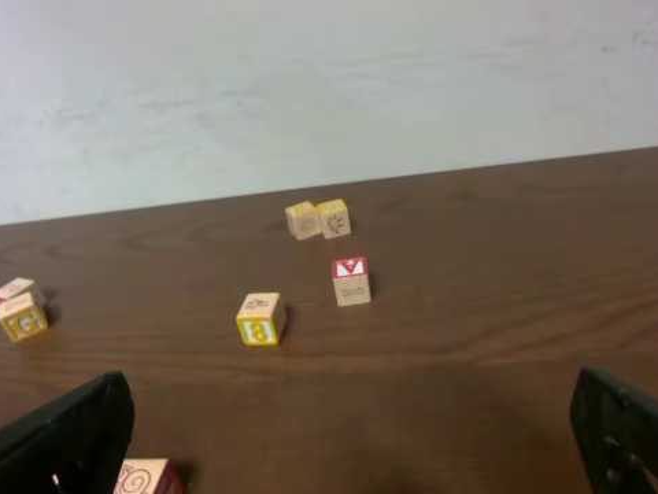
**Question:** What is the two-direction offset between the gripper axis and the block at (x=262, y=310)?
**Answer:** 6.5 cm left, 12.2 cm down.

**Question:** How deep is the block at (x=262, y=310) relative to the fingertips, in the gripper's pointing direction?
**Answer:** 22.6 cm.

